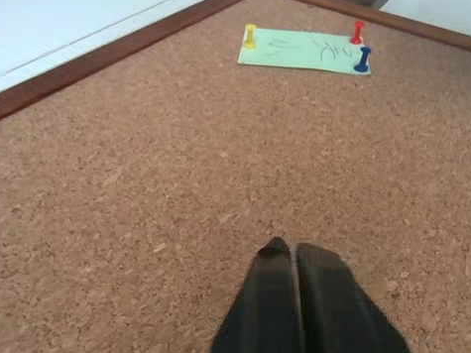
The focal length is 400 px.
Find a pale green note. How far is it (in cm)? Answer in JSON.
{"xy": [294, 50], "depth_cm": 23.3}
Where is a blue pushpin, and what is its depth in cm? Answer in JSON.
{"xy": [362, 67], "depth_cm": 22.0}
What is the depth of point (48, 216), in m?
0.140
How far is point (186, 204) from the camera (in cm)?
14.6
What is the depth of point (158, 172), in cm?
15.8
